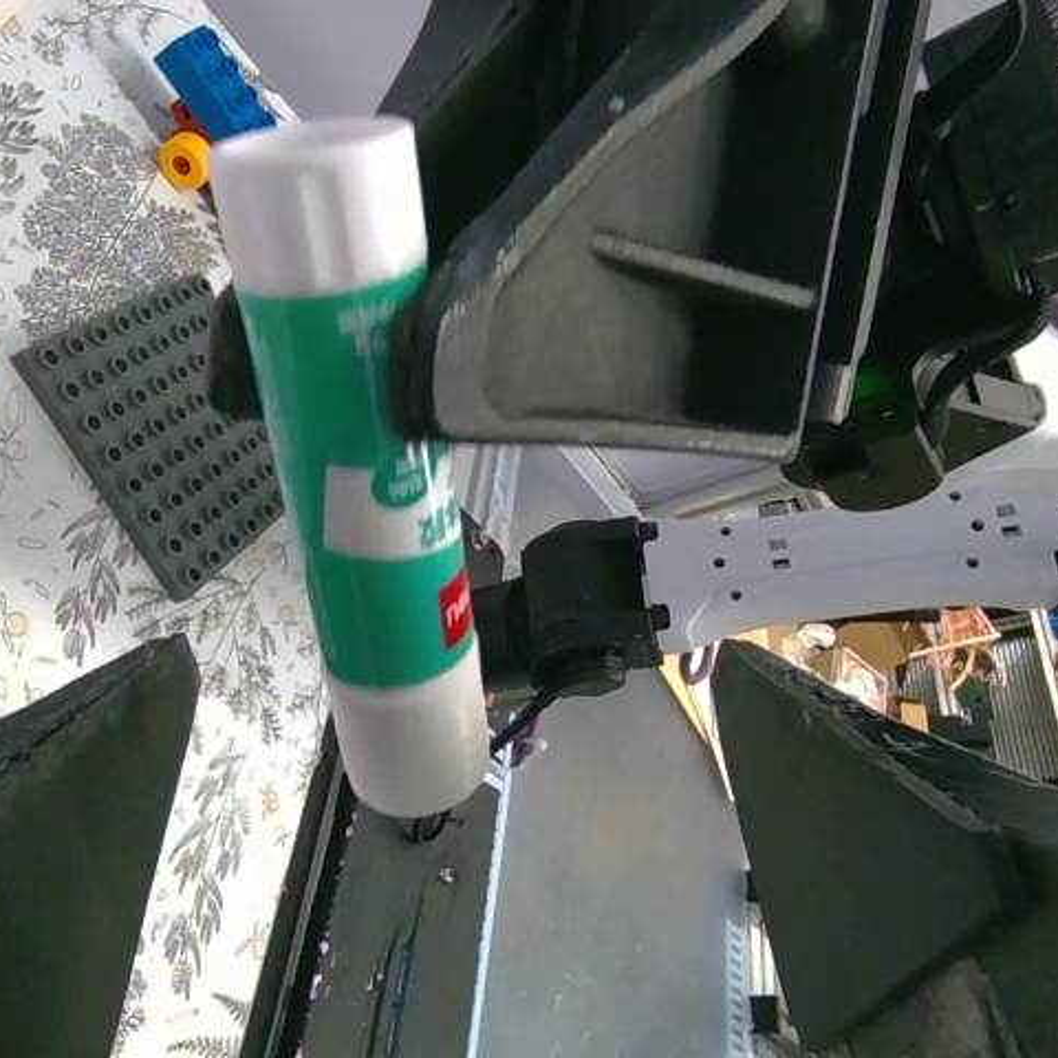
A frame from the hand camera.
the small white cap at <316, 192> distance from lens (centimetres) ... 8.2
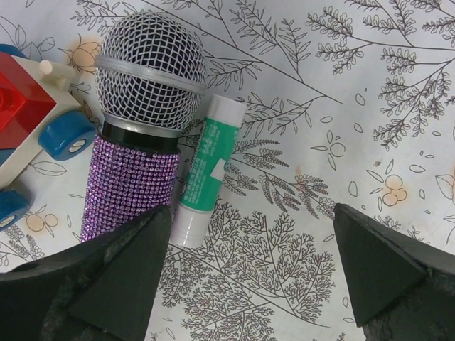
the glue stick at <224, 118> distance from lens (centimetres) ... 15.3
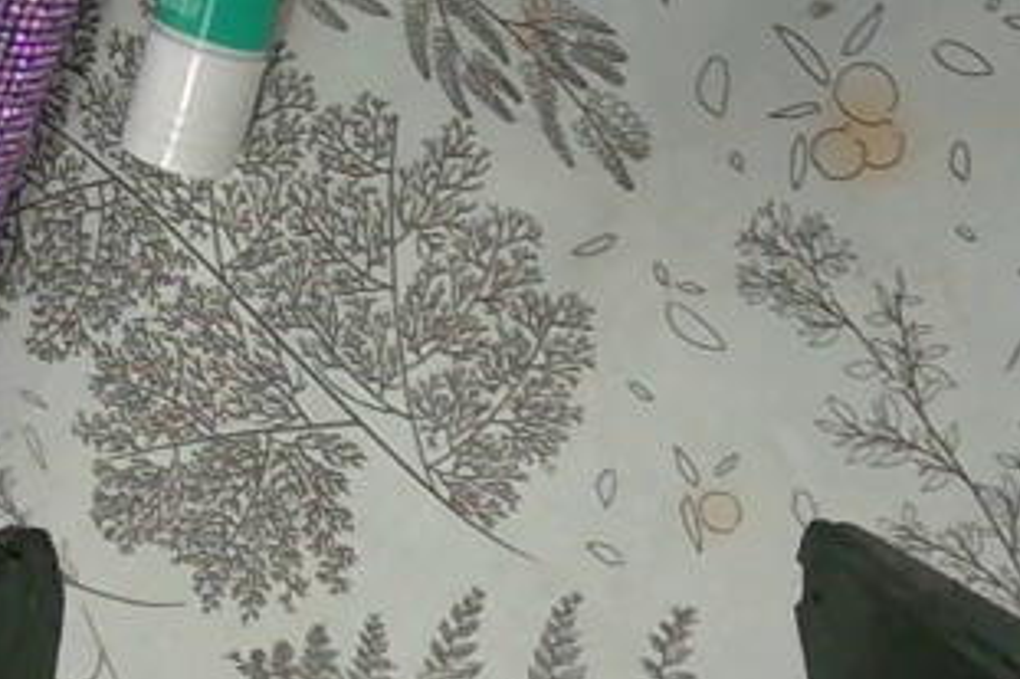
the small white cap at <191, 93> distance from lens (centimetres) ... 22.6
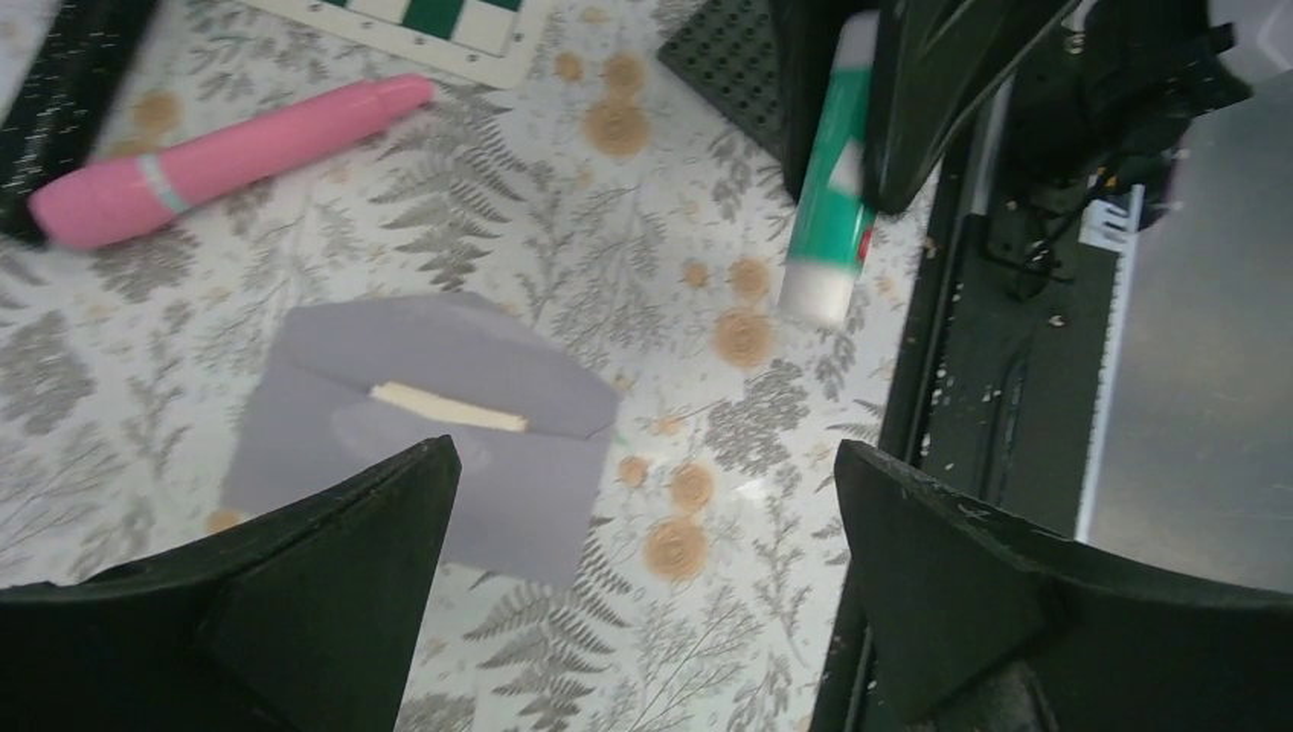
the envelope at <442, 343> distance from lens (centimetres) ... 42.4
